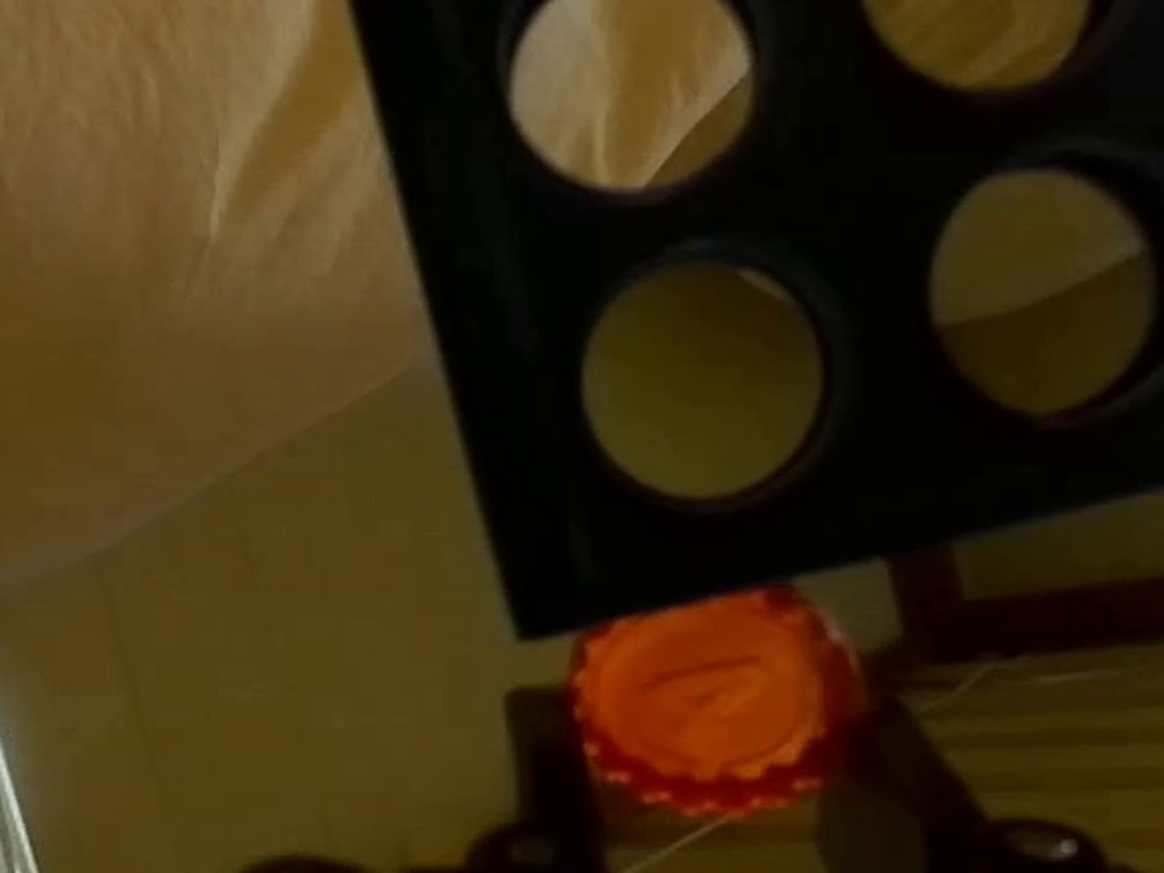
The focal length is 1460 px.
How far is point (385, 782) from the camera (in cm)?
156.1
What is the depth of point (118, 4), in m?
0.399
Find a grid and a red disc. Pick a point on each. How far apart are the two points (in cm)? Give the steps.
Grid: pixel (860, 474), depth ≈ 15.5 cm
Red disc: pixel (711, 702), depth ≈ 15.6 cm
Gap in the image plane ≈ 2.9 cm
Depth gap = 15.6 - 15.5 = 0.1 cm
Distance = sqrt(gap in the image plane^2 + depth gap^2) = sqrt(2.9^2 + 0.1^2) = 2.9 cm
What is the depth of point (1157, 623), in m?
1.789
